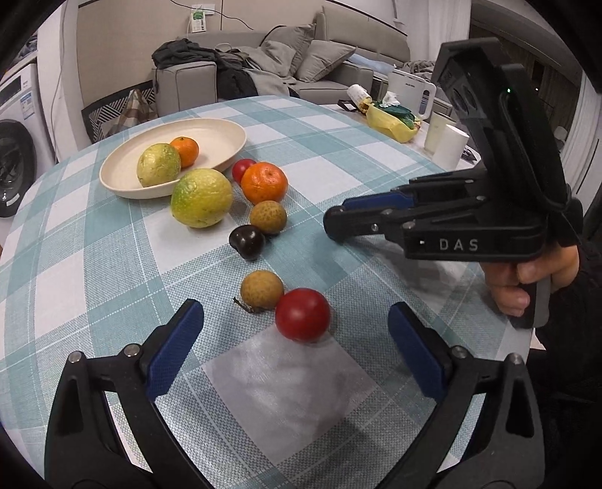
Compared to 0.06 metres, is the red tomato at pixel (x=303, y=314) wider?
no
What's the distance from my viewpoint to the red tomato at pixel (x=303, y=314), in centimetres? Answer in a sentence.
The z-distance from the camera to the red tomato at pixel (x=303, y=314) is 11.5 centimetres.
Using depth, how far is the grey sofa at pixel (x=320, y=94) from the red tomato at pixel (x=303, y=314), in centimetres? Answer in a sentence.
Between the grey sofa at pixel (x=320, y=94) and the red tomato at pixel (x=303, y=314), the distance is 138.6 centimetres.
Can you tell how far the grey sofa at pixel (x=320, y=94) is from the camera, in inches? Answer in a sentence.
The camera sees the grey sofa at pixel (x=320, y=94) at a depth of 46.4 inches.
